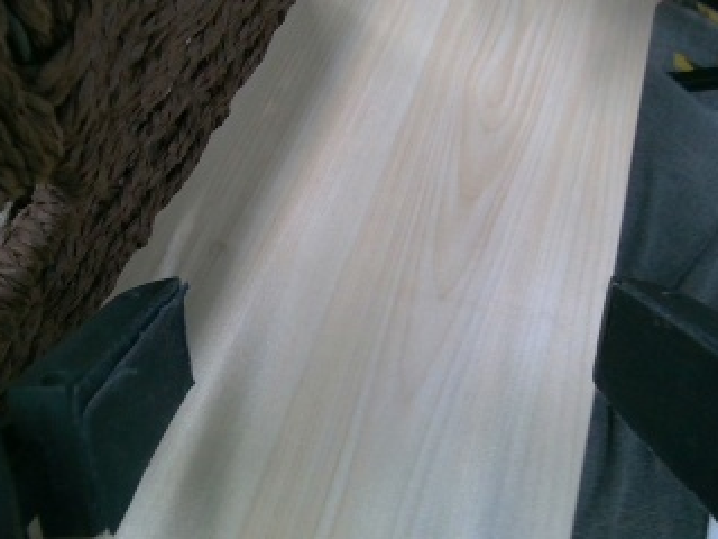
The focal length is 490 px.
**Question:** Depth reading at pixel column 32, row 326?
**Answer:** 0.09 m

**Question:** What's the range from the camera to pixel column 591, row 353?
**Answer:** 0.19 m

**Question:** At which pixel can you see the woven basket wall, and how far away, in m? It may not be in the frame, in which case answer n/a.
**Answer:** column 3, row 169, 0.07 m

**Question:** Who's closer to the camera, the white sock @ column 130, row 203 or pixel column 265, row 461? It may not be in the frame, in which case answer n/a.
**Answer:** n/a

